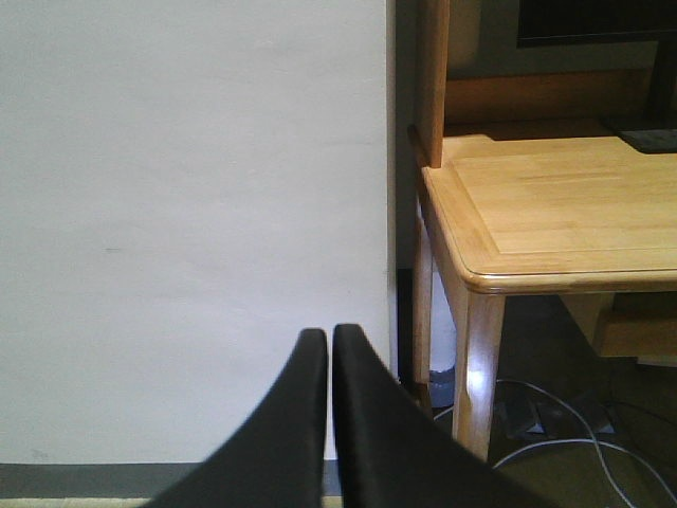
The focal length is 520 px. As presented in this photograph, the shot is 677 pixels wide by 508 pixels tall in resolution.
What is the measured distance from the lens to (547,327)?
5.007 feet

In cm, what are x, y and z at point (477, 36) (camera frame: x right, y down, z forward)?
(26.3, -34.3, 92.7)

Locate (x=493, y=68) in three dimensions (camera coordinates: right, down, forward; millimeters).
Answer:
(297, -293, 945)

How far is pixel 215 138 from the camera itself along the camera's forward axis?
0.761 meters

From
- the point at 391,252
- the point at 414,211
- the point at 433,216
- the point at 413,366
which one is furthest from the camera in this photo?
the point at 413,366

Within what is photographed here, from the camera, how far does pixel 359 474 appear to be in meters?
0.067

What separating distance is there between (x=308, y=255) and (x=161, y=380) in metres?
0.390

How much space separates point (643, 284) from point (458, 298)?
0.176 meters

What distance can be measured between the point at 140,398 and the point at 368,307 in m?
0.480

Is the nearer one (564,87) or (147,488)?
(564,87)

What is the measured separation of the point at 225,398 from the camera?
0.995m

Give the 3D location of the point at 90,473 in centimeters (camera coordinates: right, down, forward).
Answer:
(-49.8, 50.7, 111.4)

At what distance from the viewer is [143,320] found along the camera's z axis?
3.010 feet

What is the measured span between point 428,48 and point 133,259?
566 millimetres

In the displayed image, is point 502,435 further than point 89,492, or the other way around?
point 502,435

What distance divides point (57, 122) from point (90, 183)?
0.323 ft

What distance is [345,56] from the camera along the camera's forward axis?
2.302 ft

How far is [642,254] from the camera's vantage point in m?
0.529

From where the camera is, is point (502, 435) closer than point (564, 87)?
No

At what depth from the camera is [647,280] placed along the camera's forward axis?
505 mm

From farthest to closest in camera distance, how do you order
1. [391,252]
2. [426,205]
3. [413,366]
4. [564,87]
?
[413,366]
[564,87]
[391,252]
[426,205]

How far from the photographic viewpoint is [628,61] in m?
0.924

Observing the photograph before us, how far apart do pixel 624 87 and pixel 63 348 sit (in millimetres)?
1090
